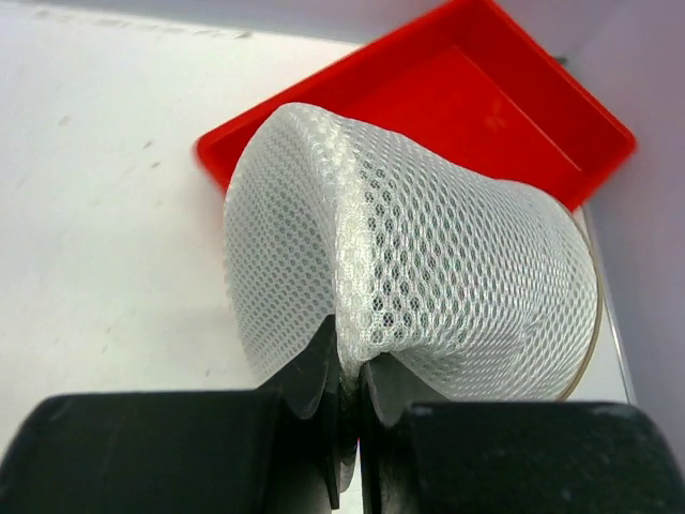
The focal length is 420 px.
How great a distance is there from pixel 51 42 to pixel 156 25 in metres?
0.118

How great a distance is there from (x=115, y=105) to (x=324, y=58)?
26.3 centimetres

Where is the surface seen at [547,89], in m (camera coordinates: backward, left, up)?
(-0.547, -0.257, 0.229)

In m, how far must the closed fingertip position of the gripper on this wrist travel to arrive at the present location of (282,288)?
0.059

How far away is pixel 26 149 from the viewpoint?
435 millimetres

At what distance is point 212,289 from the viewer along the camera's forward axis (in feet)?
1.400

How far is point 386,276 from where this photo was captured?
0.106 metres

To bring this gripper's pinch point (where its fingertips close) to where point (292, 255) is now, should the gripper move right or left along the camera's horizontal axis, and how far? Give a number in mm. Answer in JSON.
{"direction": "left", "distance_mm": 24}

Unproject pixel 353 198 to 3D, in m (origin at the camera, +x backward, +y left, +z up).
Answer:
(-0.110, -0.001, 0.017)

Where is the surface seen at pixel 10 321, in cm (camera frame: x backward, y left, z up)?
(-38.0, 31.2, -5.3)

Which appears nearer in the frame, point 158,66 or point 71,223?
point 71,223

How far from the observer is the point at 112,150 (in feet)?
1.489

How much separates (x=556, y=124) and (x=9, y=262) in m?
0.655

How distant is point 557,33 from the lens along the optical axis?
0.620 metres

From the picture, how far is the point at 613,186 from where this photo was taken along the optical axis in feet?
1.859

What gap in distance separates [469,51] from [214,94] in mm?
359

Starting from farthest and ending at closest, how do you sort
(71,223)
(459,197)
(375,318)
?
(71,223) → (459,197) → (375,318)

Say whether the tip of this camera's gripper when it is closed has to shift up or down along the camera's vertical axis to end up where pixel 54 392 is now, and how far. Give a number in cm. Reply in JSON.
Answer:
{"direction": "down", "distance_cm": 9.6}

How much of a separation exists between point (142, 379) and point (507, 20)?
1.944ft

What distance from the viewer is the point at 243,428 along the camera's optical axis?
0.033m

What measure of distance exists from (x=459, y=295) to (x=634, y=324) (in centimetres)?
51.2

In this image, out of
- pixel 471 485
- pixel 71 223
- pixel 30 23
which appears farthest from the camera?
pixel 30 23

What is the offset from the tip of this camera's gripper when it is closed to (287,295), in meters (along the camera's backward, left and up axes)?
(-0.049, 0.029, 0.003)

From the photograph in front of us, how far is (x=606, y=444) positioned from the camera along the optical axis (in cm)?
3.1

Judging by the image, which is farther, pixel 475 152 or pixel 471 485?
pixel 475 152

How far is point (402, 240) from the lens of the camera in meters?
0.112

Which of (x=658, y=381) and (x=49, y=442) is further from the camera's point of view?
(x=658, y=381)
